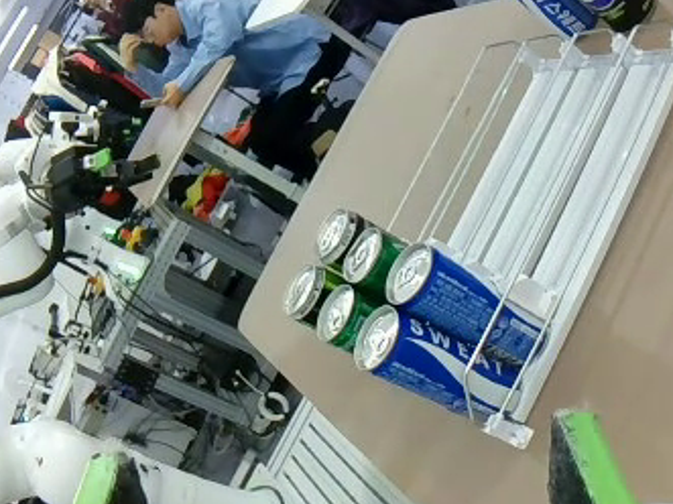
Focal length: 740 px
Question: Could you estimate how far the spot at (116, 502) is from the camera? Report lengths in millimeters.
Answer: 129 mm

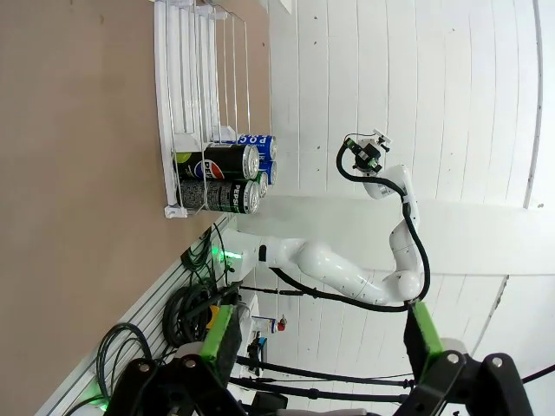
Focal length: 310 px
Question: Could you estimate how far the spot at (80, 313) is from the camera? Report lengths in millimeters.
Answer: 323 mm

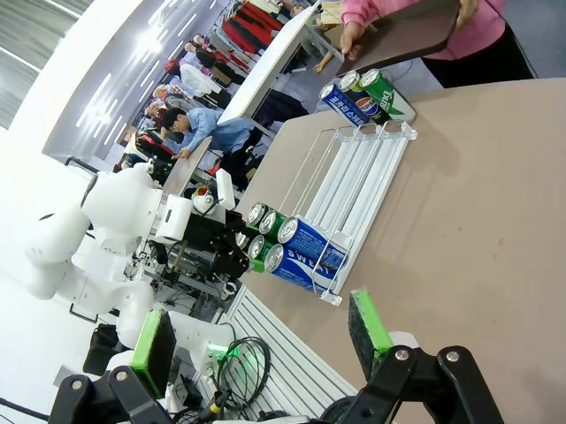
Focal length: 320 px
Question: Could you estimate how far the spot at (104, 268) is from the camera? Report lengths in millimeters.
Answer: 2584 mm

